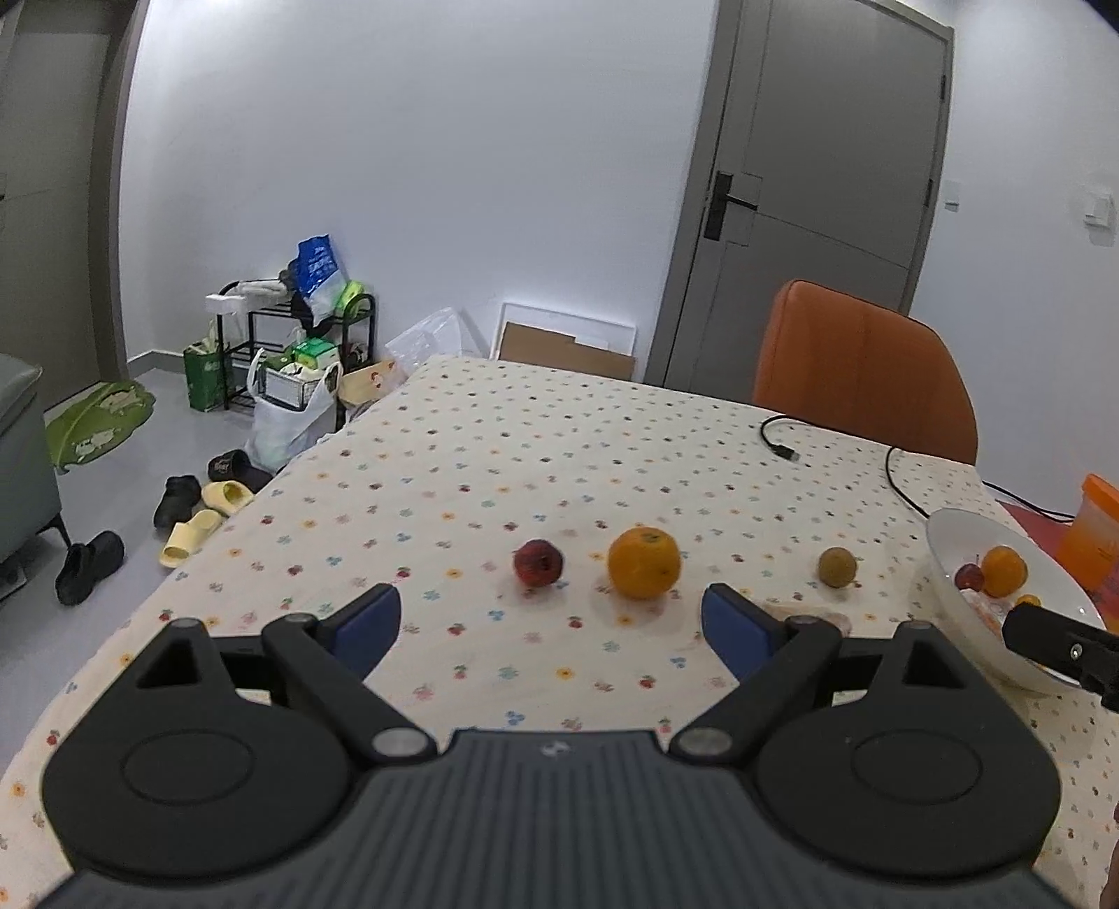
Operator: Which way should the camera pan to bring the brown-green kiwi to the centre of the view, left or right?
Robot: Right
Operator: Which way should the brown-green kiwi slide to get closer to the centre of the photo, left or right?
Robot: Left
